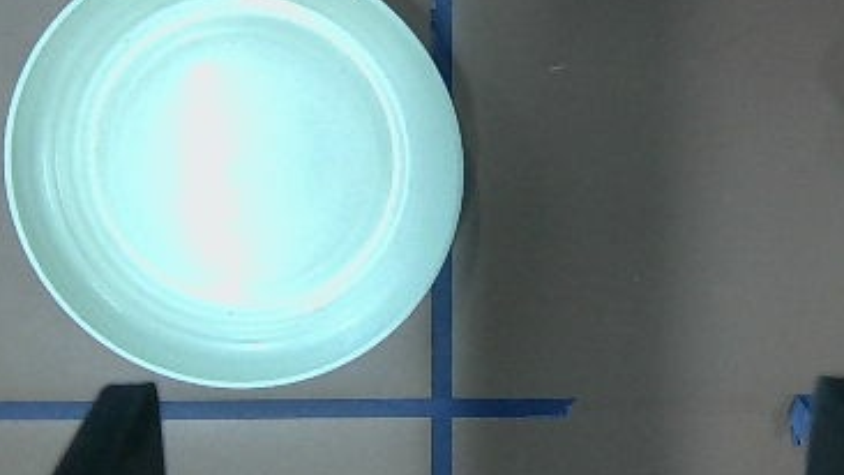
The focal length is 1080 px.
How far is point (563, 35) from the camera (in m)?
0.47
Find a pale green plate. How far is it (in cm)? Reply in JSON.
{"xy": [236, 153], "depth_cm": 47.6}
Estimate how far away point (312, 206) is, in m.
0.48
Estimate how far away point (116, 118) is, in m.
0.47
